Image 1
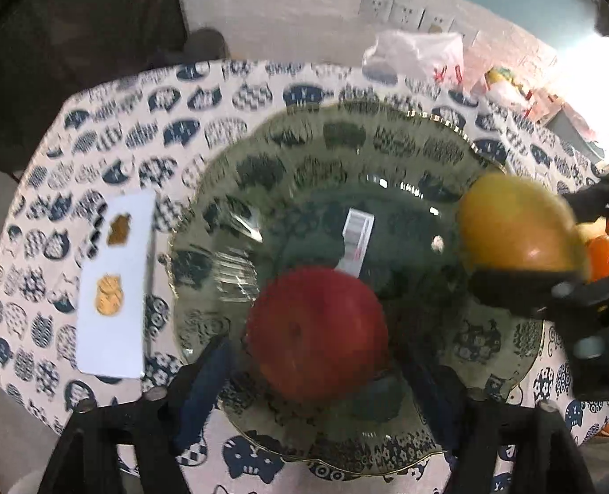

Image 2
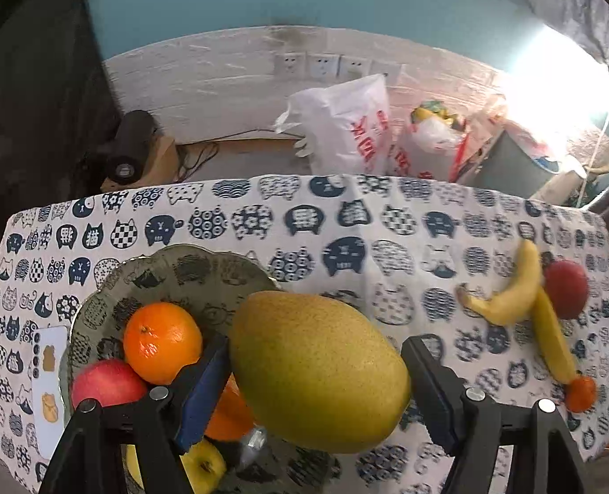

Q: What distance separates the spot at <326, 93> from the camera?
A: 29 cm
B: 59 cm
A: B
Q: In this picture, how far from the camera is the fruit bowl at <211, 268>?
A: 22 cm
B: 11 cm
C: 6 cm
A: A
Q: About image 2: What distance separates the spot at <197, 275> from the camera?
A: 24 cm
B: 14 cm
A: A
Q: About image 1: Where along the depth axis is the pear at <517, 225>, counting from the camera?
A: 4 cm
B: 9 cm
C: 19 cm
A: B
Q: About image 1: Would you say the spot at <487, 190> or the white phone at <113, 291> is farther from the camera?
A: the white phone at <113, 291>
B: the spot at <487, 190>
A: A
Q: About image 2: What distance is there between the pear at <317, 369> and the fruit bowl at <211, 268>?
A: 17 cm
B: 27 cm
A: A
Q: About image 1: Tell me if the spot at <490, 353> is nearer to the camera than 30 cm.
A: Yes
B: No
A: A
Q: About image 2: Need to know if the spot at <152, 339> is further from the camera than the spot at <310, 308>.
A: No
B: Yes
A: B
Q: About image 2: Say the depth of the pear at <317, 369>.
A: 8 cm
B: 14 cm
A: A
